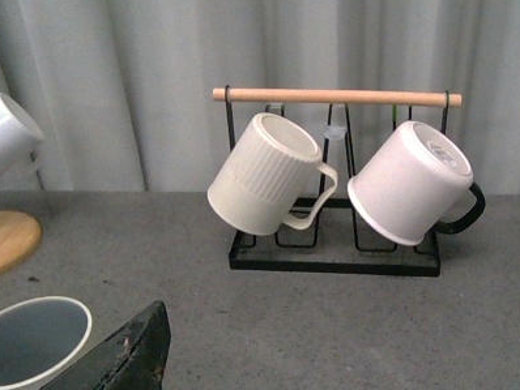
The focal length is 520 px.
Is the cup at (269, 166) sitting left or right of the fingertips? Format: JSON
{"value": "left"}
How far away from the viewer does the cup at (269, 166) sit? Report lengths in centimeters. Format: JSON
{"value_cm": 47.5}
